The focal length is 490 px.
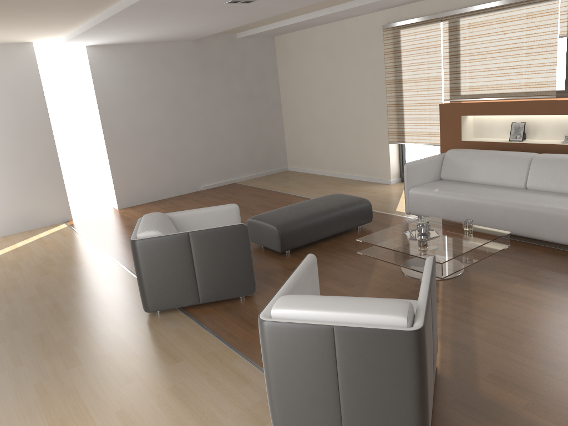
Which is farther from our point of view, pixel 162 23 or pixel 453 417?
pixel 162 23

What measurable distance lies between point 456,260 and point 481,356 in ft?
3.67

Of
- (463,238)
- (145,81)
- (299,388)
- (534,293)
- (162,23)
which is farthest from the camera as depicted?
(145,81)

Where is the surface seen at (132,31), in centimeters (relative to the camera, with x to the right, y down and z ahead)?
(-192, -230, 624)

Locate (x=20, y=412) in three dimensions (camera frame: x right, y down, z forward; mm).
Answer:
(-1540, 1167, 2879)

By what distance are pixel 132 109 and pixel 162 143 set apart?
72 centimetres

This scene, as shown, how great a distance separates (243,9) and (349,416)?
4.57 meters

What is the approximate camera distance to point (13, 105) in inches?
269

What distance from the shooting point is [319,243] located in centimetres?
525

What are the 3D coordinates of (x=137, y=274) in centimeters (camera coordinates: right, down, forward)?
(-114, 48, 382)

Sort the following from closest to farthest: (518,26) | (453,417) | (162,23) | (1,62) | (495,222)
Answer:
1. (453,417)
2. (495,222)
3. (518,26)
4. (162,23)
5. (1,62)

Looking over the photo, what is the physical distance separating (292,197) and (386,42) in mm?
2595

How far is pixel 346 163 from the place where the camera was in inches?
327

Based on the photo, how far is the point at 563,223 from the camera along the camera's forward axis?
4254mm

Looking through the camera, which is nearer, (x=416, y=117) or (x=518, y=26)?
(x=518, y=26)

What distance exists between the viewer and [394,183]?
24.9 feet

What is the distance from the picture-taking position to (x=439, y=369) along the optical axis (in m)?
2.85

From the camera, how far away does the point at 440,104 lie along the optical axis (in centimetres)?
639

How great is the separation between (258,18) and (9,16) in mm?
2837

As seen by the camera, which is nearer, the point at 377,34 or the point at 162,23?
the point at 162,23

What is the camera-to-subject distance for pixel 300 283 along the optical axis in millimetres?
2741

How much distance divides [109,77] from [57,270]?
3499mm

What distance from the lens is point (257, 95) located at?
29.8 feet
